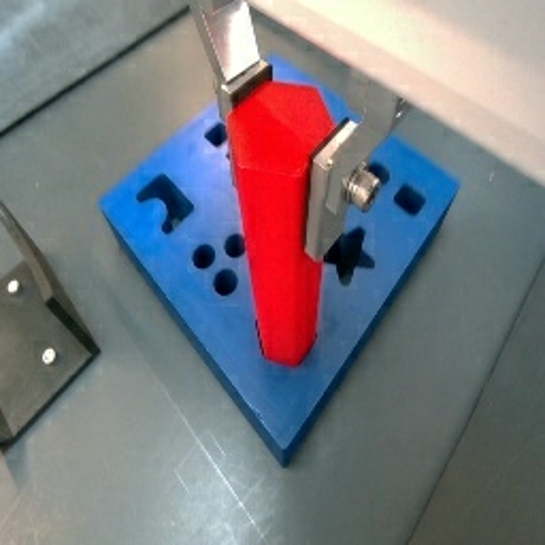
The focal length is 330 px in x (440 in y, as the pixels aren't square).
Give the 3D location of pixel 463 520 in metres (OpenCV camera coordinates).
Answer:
(0.129, 0.122, 0.215)

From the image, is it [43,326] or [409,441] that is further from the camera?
[43,326]

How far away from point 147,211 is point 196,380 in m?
0.116

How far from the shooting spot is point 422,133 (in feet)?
1.283

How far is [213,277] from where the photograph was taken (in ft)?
0.851

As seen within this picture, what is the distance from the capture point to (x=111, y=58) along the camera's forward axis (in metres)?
0.473

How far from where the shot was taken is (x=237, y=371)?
22.9 cm

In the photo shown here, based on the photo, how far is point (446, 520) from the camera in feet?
0.715

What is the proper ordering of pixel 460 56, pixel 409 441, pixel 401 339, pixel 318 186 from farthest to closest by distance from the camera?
pixel 401 339 → pixel 409 441 → pixel 318 186 → pixel 460 56

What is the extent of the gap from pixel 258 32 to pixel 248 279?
357 mm

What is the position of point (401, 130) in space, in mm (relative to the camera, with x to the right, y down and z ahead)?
(161, -126, 394)

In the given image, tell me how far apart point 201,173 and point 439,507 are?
0.896ft

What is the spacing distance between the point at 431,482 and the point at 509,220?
22.2cm

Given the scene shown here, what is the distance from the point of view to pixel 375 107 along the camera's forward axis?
98 millimetres

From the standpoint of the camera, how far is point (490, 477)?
0.223 meters

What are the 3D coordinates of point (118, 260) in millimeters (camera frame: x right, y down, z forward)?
(-149, -9, 332)

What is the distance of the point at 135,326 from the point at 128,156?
174 millimetres

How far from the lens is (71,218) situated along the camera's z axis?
1.172ft

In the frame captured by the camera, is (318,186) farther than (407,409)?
No

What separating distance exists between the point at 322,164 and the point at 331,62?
403 mm

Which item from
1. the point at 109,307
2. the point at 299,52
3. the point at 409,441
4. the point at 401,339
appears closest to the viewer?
the point at 409,441

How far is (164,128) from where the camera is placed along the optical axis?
412 mm

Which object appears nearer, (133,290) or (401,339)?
(401,339)
